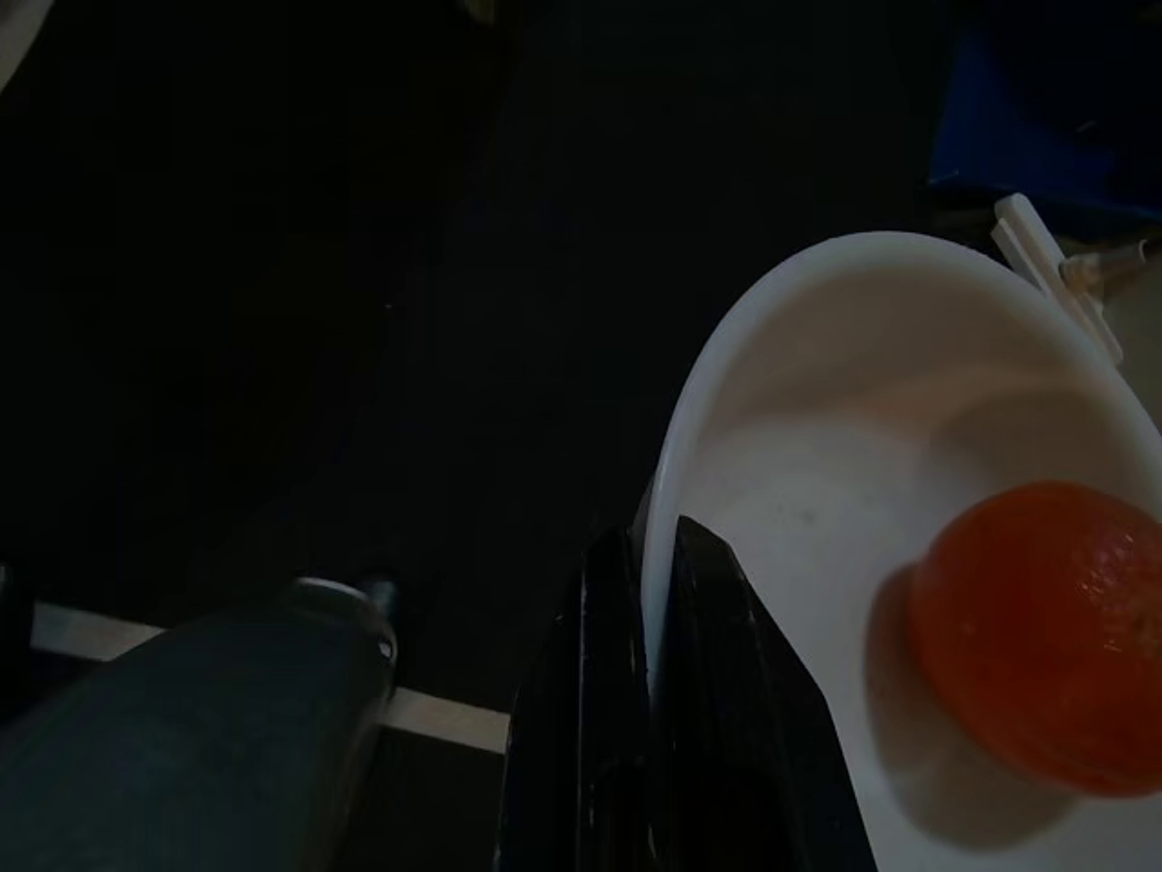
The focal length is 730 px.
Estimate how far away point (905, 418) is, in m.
0.148
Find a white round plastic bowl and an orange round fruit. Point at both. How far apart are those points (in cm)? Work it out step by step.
White round plastic bowl: at (890, 382), depth ~ 14.3 cm
Orange round fruit: at (1035, 607), depth ~ 11.3 cm
Offset in the image plane ~ 3.8 cm
Depth offset = 14.3 - 11.3 = 3.0 cm
Distance = sqrt(offset in the image plane**2 + depth offset**2) = sqrt(3.8**2 + 3.0**2) = 4.8 cm
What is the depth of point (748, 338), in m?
0.110
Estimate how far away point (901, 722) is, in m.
0.135
